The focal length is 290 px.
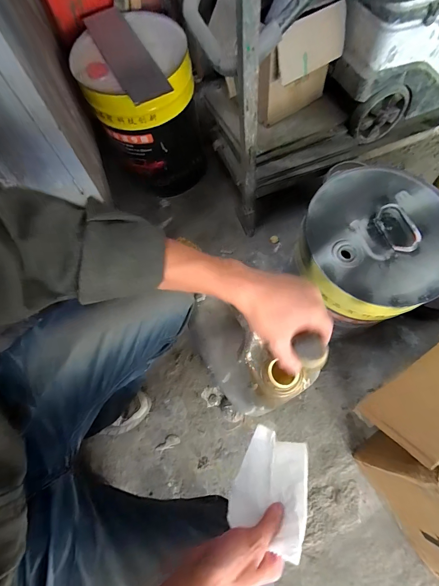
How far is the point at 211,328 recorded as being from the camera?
0.498 metres

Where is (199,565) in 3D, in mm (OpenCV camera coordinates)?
(-20, 281, 291)

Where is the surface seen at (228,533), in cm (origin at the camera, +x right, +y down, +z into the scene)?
(1.0, 26.1, 30.7)

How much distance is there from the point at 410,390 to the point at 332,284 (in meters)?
0.221

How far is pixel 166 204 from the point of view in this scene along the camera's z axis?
0.968 meters

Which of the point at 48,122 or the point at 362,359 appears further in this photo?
the point at 362,359

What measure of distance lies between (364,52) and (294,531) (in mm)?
914

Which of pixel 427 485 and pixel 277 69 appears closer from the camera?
pixel 427 485

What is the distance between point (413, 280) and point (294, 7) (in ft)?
1.586

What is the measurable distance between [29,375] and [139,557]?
0.285 metres

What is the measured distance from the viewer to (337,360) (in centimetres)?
74.4

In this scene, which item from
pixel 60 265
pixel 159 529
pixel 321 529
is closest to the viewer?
pixel 60 265

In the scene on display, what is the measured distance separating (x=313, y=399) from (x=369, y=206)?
1.530 ft

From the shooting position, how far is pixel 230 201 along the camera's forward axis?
91.6 cm

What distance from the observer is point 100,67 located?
26.32 inches

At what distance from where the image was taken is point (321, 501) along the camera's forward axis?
64.0cm

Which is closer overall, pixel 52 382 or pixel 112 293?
pixel 112 293

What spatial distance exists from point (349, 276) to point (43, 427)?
0.510 meters

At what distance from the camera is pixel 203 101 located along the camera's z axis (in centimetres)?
93.1

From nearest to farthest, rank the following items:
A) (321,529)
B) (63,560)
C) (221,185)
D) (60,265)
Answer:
(60,265)
(63,560)
(321,529)
(221,185)

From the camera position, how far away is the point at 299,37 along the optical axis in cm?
61.0

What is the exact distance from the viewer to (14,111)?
0.469 meters

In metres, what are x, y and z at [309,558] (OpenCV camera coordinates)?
(0.192, 0.564, 0.594)
